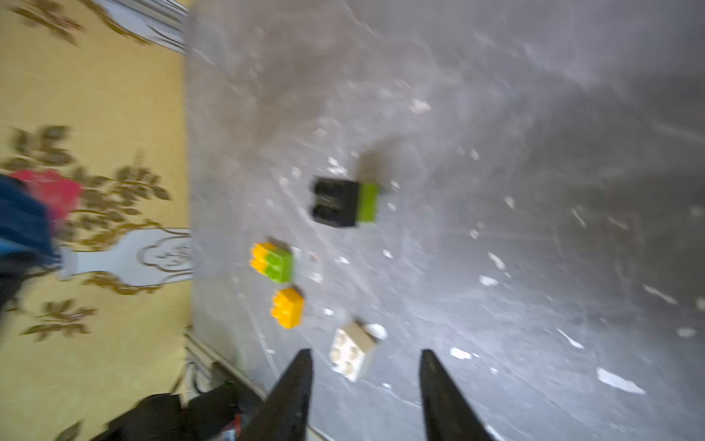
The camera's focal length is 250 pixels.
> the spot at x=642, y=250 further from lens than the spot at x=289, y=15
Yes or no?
no
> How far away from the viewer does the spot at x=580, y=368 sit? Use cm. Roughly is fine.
approximately 14 cm
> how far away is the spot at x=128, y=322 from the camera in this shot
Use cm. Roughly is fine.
approximately 56 cm
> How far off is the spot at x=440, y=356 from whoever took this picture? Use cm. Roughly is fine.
approximately 19 cm
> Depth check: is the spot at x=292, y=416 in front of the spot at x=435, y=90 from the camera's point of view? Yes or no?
yes
